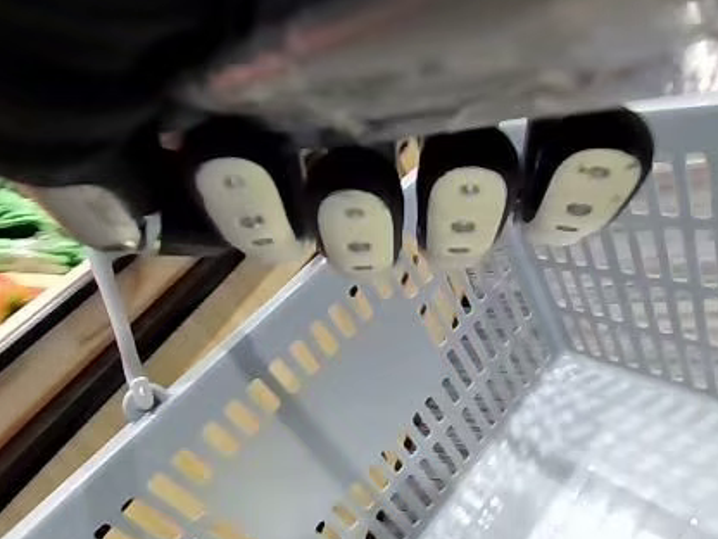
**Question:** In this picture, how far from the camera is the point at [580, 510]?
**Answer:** 0.280 metres

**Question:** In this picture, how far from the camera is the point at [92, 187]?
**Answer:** 0.076 metres

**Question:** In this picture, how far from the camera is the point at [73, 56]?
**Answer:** 0.057 metres

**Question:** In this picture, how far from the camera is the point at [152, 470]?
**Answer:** 0.214 metres

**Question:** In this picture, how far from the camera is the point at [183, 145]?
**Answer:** 0.077 metres

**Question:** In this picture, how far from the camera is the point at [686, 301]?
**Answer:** 0.248 metres

